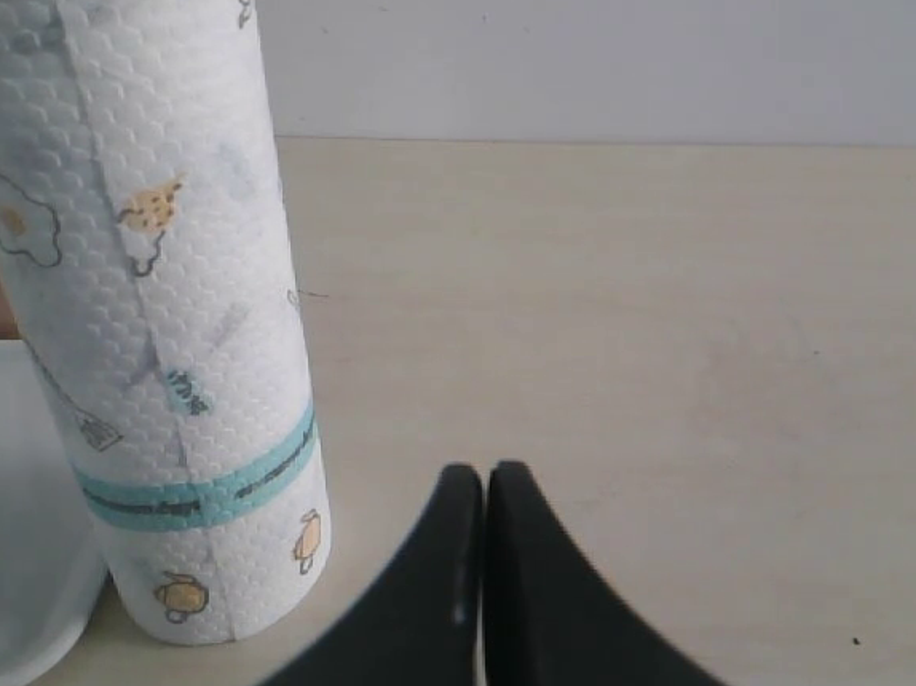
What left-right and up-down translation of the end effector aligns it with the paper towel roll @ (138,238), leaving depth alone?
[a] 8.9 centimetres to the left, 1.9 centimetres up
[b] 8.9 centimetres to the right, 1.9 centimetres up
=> [a] 8.9 centimetres to the left, 1.9 centimetres up
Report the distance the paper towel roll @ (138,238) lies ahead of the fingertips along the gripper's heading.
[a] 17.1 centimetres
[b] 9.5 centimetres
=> [b] 9.5 centimetres
